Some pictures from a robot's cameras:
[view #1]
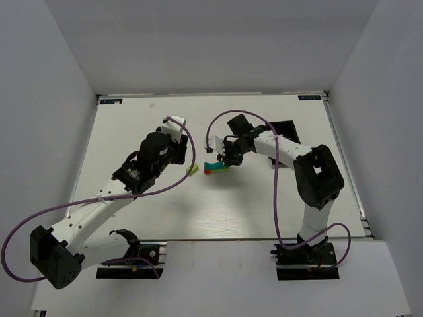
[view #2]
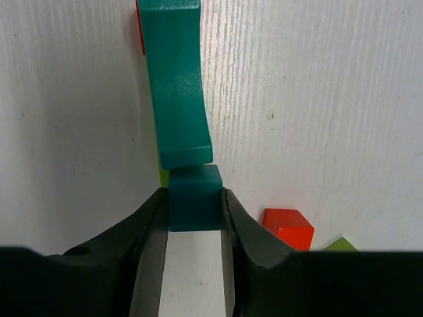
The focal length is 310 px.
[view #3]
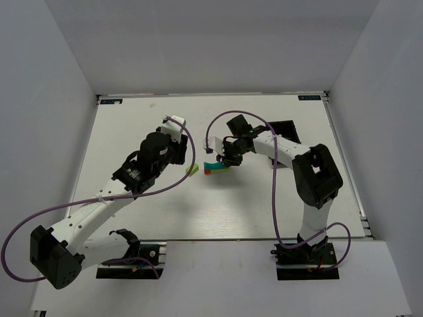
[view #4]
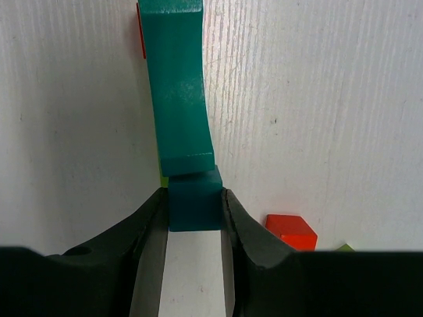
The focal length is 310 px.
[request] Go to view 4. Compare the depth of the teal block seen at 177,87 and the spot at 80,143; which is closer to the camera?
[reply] Measured from the camera, the closer of the teal block seen at 177,87 and the spot at 80,143 is the teal block seen at 177,87.
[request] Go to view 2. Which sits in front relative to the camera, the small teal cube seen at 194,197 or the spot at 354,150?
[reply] Between the small teal cube seen at 194,197 and the spot at 354,150, the one more in the foreground is the small teal cube seen at 194,197.
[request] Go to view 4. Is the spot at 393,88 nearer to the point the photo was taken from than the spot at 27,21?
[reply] No.
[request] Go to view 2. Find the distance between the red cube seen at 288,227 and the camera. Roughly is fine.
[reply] The camera is separated from the red cube seen at 288,227 by 190 millimeters.
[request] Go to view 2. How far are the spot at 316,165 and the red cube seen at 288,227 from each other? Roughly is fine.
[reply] A string stretched from the spot at 316,165 to the red cube seen at 288,227 would measure 48 millimeters.
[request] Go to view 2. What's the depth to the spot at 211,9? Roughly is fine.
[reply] Relative to the camera, the spot at 211,9 sits at a depth of 168 millimeters.
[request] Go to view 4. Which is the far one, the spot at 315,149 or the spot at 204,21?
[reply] Comparing how far the spot at 315,149 and the spot at 204,21 are from the camera, the farther is the spot at 315,149.
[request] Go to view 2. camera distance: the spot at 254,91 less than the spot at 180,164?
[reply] No.
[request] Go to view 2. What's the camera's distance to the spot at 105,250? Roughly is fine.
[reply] Measured from the camera, the spot at 105,250 is 74 millimeters away.
